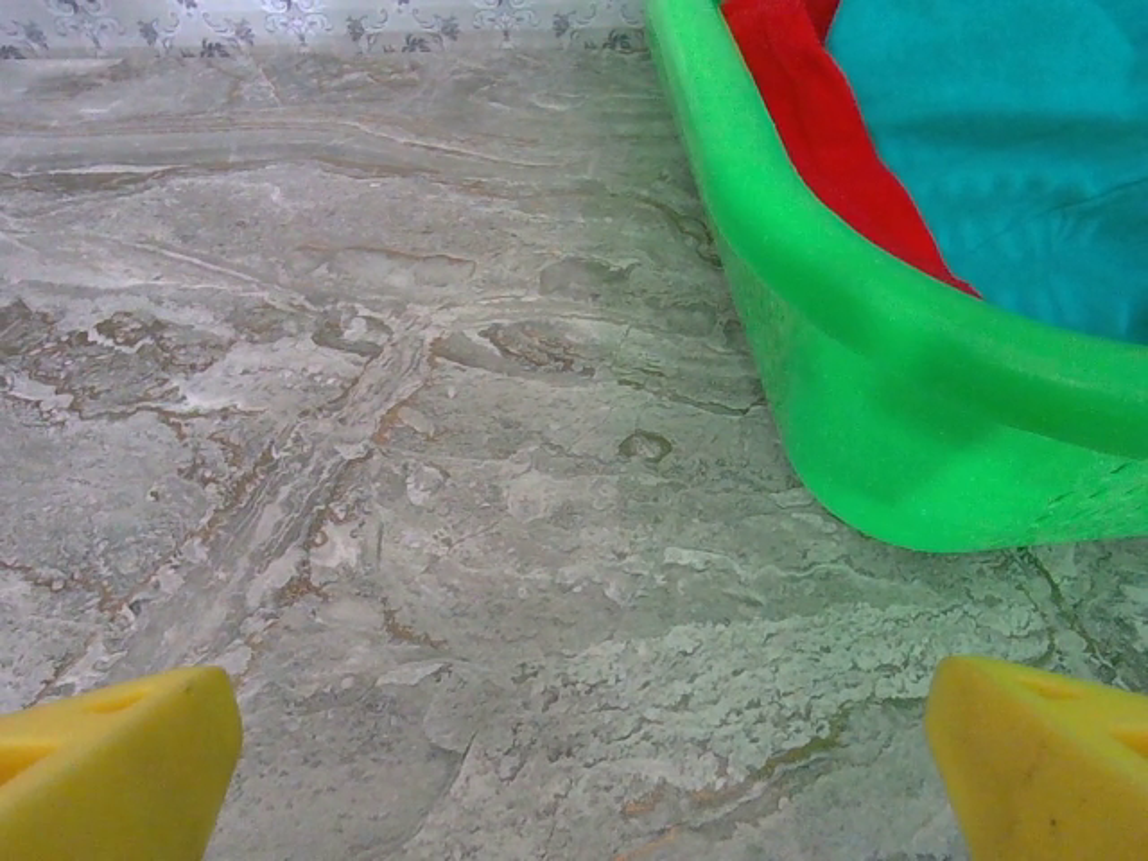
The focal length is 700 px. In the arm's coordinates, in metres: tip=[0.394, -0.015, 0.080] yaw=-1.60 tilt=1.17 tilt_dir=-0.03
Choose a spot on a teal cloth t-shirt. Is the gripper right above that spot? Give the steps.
Teal cloth t-shirt: at (1007, 106)
Where the gripper would land: (586, 813)
Gap right in the image ≈ 0.118 m
Gap up in the image ≈ 0.155 m
Image right, in the arm's axes = (cos(yaw), sin(yaw)) = (cos(-1.60), sin(-1.60)) = (-0.029, -1.000)
Image up, in the arm's axes = (-sin(yaw), cos(yaw)) = (1.000, -0.029)
Move = gap right × image right + gap up × image up = 0.118 × (-0.029, -1.000) + 0.155 × (1.000, -0.029) = (0.152, -0.122) m
New position = tip + move = (0.394, -0.015) + (0.152, -0.122) = (0.546, -0.137) m
Length of the move = √(0.152² + (-0.122)²) = 0.195 m
Lined up (within 0.02 m)? 0.195 ≥ 0.02, so no
